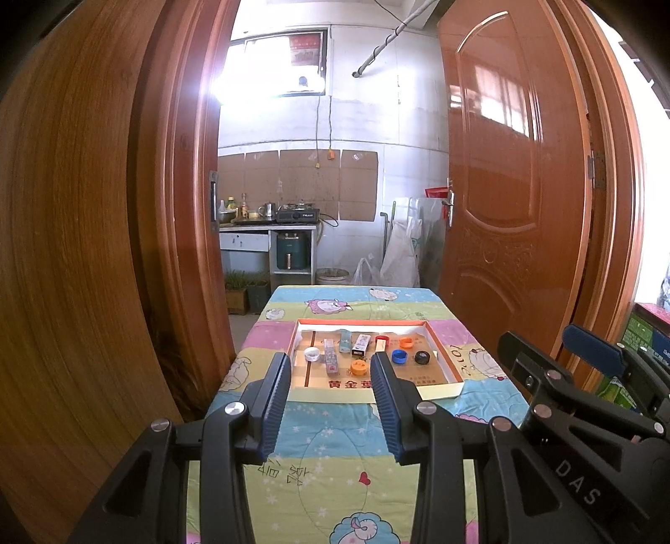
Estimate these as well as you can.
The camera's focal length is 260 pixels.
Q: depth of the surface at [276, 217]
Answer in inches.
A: 70.9 in
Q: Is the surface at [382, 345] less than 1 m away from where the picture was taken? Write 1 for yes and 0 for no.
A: 1
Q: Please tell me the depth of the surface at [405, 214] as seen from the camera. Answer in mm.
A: 2263 mm
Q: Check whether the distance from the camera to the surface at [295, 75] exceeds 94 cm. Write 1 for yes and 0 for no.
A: 1
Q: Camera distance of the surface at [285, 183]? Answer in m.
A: 2.169 m
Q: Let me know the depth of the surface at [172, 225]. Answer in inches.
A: 10.9 in
